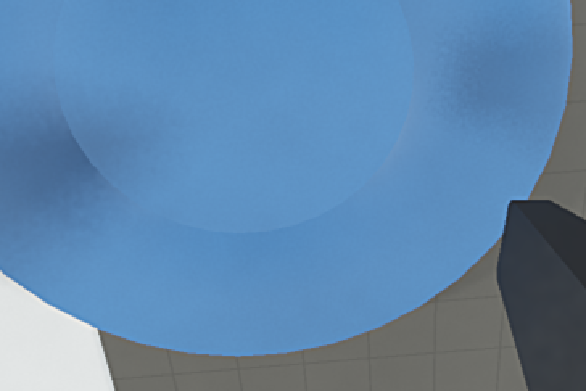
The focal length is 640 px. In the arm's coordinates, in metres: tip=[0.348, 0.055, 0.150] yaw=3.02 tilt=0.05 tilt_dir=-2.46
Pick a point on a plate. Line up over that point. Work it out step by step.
Plate: pixel (226, 78)
Going straight down, the gripper lands at: (257, 92)
Error right in the picture: about -0.008 m
Error up in the picture: about 0.004 m
Picture right, in the arm's axes = (cos(yaw), sin(yaw)) = (cos(3.02), sin(3.02)) = (-0.993, 0.121)
Picture up, in the arm's axes = (-sin(yaw), cos(yaw)) = (-0.121, -0.993)
Move = error right * picture right + error up * picture up = -0.008 * (-0.993, 0.121) + 0.004 * (-0.121, -0.993) = (0.007, -0.005) m
Target = tip + move = (0.348, 0.055) + (0.007, -0.005) = (0.355, 0.050) m
Distance to move = sqrt(0.007^2 + (-0.005)^2) = 0.009 m
Lined up before moving (within 0.02 m)? 0.009 < 0.02, so yes
